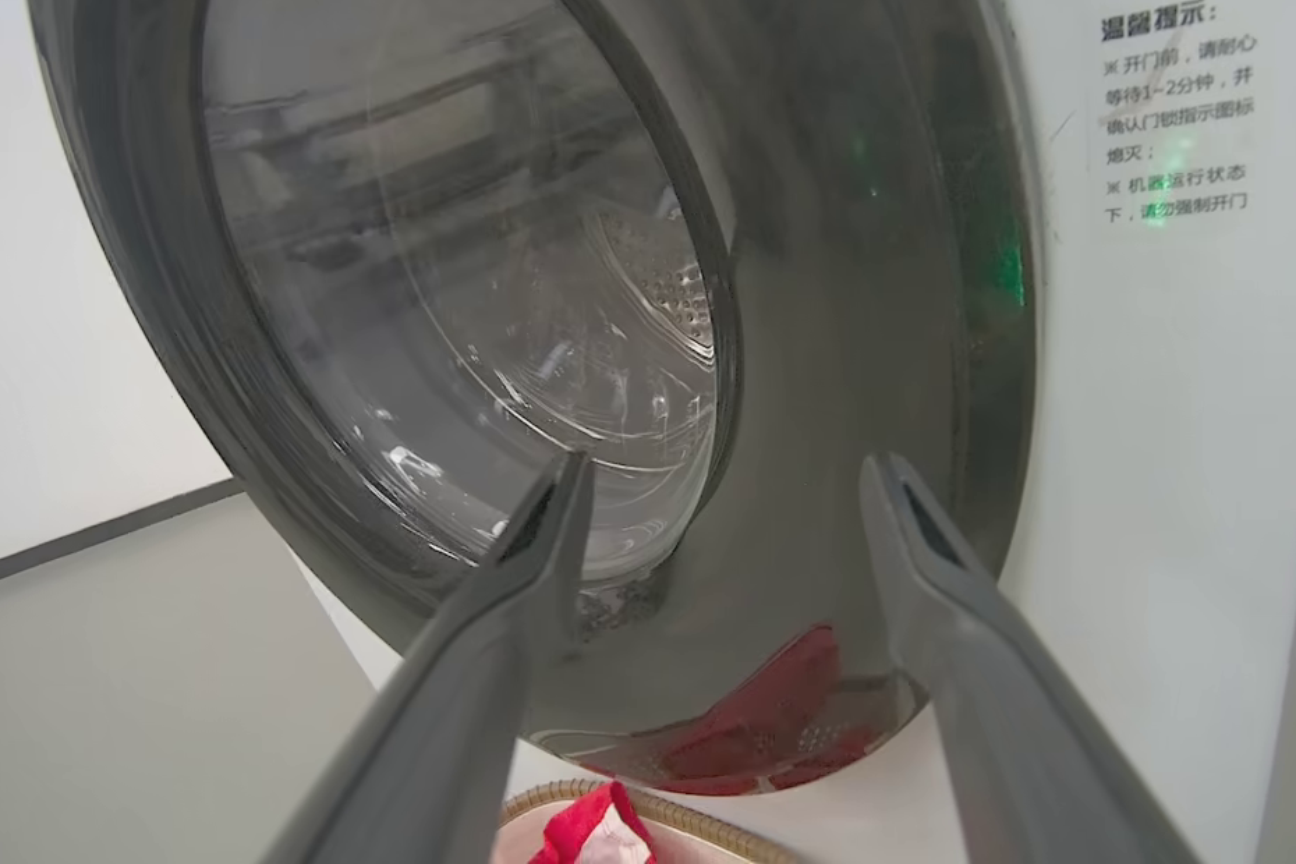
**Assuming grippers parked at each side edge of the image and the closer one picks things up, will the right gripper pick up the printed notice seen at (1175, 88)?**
yes

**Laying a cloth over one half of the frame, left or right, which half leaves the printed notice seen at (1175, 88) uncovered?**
left

